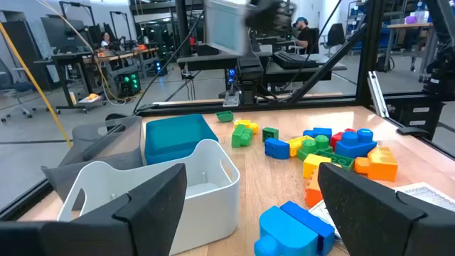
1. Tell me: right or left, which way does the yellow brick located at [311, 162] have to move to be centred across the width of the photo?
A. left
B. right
A. left
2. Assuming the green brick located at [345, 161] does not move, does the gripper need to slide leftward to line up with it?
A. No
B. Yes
A. No
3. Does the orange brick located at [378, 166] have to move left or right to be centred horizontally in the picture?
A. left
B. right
A. left
